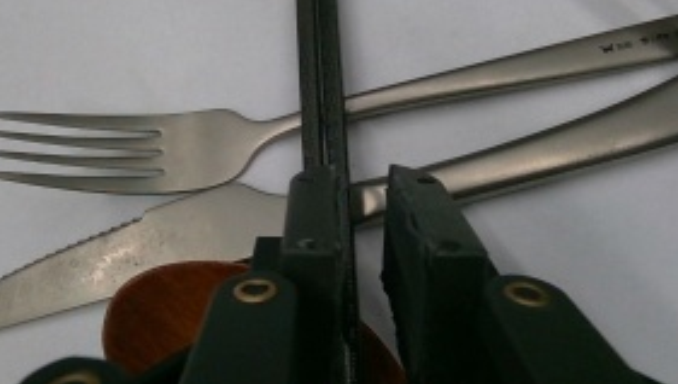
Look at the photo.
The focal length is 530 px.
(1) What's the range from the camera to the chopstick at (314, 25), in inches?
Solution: 5.7 inches
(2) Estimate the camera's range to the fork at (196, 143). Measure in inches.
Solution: 5.5 inches
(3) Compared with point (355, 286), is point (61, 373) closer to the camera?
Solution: yes
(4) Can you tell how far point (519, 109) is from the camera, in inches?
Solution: 5.5 inches
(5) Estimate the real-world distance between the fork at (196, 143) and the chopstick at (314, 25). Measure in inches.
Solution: 1.8 inches
